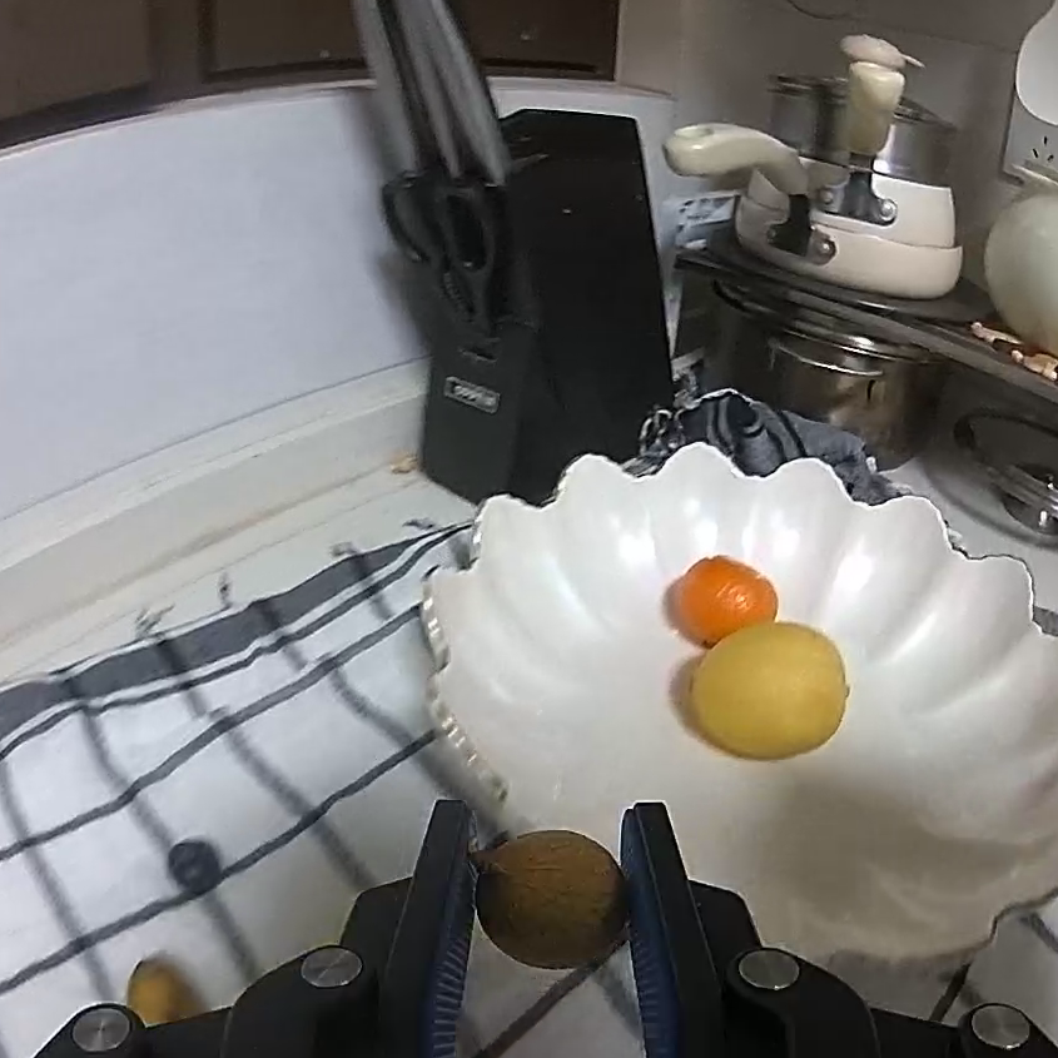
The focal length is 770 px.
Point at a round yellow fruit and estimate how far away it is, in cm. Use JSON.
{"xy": [769, 696], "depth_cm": 28.8}
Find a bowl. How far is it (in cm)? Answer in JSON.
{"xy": [929, 820], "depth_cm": 28.6}
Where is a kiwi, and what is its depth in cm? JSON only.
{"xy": [554, 894], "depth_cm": 10.7}
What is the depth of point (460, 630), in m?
0.30
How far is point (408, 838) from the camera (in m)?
0.28
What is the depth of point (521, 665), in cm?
32.7
